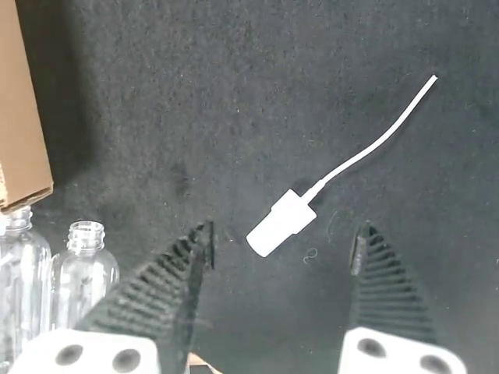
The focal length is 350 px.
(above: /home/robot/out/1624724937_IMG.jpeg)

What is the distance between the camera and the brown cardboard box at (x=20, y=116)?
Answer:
19.0 cm
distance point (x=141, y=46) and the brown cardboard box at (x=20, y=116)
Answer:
7.6 cm
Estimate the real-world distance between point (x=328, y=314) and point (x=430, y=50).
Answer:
17.7 cm
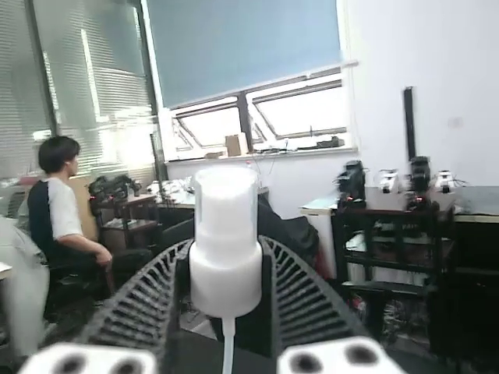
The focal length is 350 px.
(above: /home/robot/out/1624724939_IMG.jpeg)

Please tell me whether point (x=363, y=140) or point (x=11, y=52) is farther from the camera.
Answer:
point (x=11, y=52)
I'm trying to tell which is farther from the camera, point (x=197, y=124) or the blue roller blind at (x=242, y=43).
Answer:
point (x=197, y=124)
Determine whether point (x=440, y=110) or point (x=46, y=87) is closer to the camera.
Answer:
point (x=440, y=110)
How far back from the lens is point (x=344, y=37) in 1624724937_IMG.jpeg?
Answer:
20.6 cm
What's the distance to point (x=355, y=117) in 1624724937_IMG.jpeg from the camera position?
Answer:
21.5 cm
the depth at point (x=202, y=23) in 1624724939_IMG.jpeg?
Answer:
274.0 cm
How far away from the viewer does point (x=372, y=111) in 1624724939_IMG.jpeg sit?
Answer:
213.4 cm
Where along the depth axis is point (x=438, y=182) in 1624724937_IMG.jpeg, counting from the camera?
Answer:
22.3 cm
